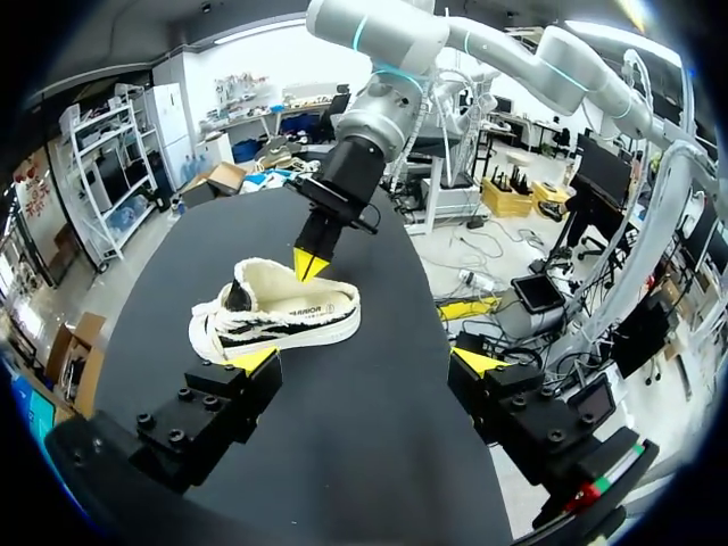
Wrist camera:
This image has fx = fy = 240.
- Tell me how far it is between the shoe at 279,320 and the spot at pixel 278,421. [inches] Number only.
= 5.1
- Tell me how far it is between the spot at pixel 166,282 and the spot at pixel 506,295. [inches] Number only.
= 48.4
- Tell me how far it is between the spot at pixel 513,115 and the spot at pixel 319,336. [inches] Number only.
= 236.0
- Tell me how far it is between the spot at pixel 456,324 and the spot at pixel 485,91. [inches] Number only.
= 57.4
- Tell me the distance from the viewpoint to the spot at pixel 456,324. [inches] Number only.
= 42.8
